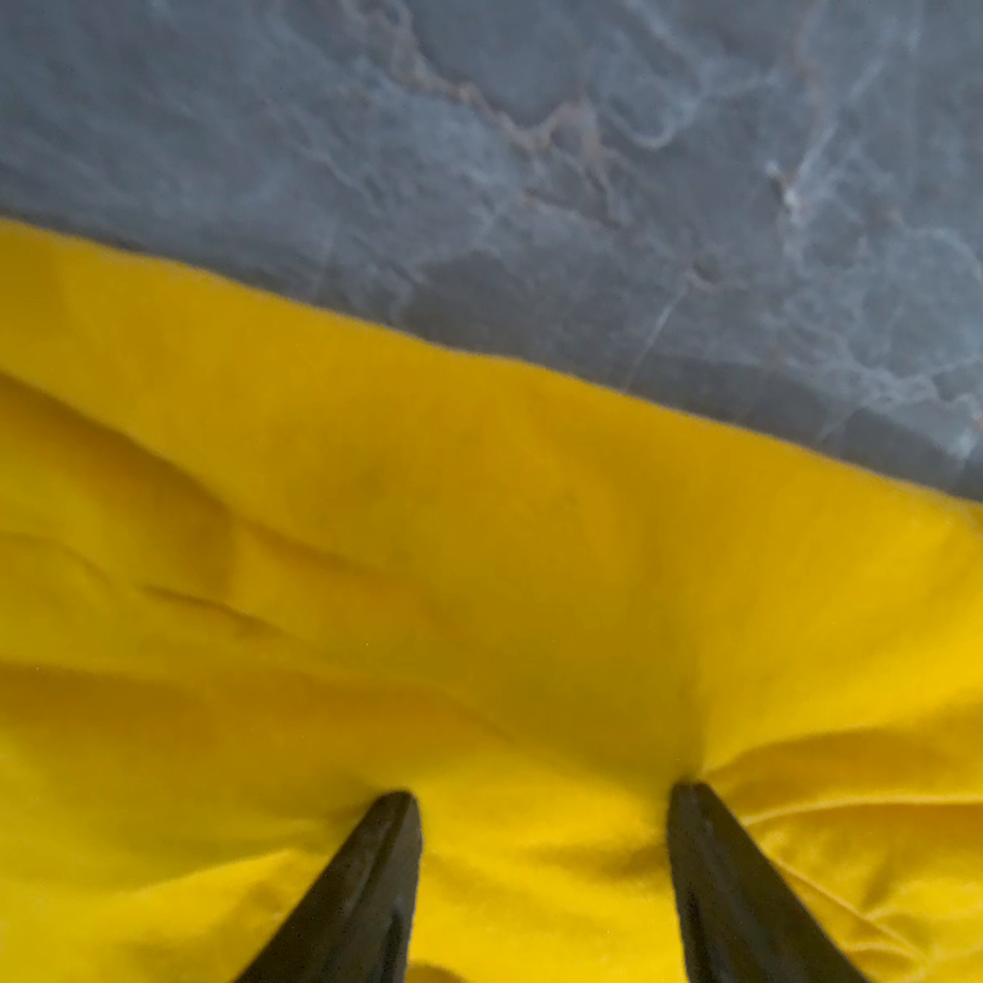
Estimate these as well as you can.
Prompt: Sideways move to line up with the yellow t-shirt at pixel (200, 561), please. Use a full sentence.
Response: With respect to the gripper tips, the lateral displacement of the yellow t-shirt at pixel (200, 561) is 1.8 in to the left.

Prompt: In the tool frame, what's the up-or-down component of the offset to the yellow t-shirt at pixel (200, 561) from the tool axis? Use a full sentence.
Response: In the wrist view, the vertical jog that puts the tool tip in line with the yellow t-shirt at pixel (200, 561) is 1.9 in up.

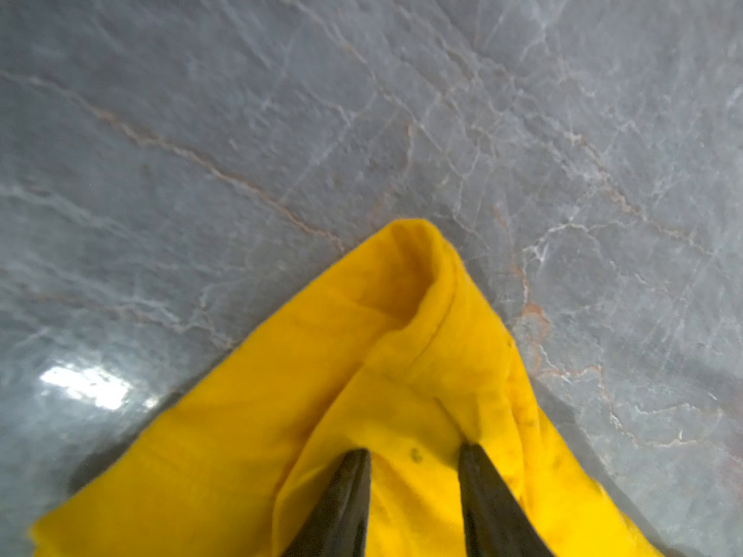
Prompt: Sideways move to line up with the yellow t-shirt at pixel (383, 364), please. Use a full sentence.
Response: With respect to the gripper tips, the lateral displacement of the yellow t-shirt at pixel (383, 364) is 0.3 in to the left.

Prompt: In the tool frame, what's the up-or-down component of the offset to the yellow t-shirt at pixel (383, 364) from the tool axis? Use a full sentence.
Response: In the wrist view, the vertical jog that puts the tool tip in line with the yellow t-shirt at pixel (383, 364) is 1.3 in up.

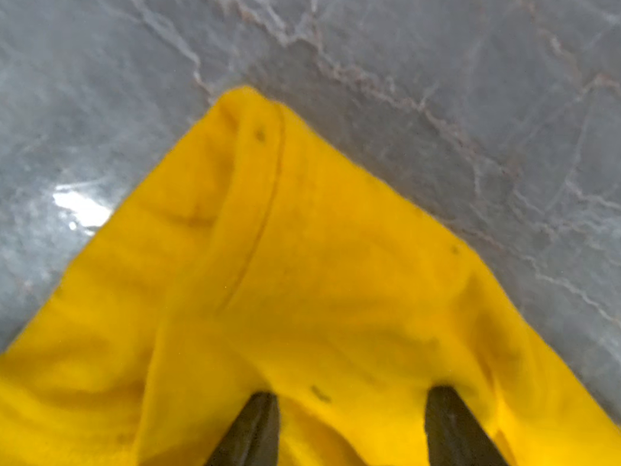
Prompt: Sideways move to line up with the yellow t-shirt at pixel (136, 392), please. Use a full sentence.
Response: With respect to the gripper tips, the lateral displacement of the yellow t-shirt at pixel (136, 392) is 1.7 in to the left.

Prompt: In the tool frame, what's the up-or-down component of the offset to the yellow t-shirt at pixel (136, 392) from the tool axis? Use a full sentence.
Response: In the wrist view, the vertical jog that puts the tool tip in line with the yellow t-shirt at pixel (136, 392) is 0.7 in up.

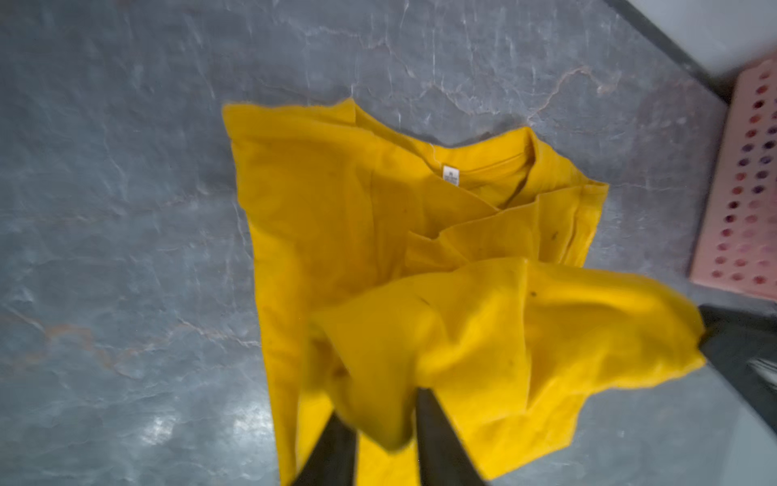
Prompt: Sideways move to line up with the yellow t-shirt at pixel (365, 231), please. Use a full sentence.
Response: With respect to the gripper tips, the lateral displacement of the yellow t-shirt at pixel (365, 231) is 0.5 in to the left.

Prompt: In the tool frame, what's the up-or-down component of the offset to the yellow t-shirt at pixel (365, 231) from the tool axis? Use a full sentence.
Response: In the wrist view, the vertical jog that puts the tool tip in line with the yellow t-shirt at pixel (365, 231) is 0.9 in up.

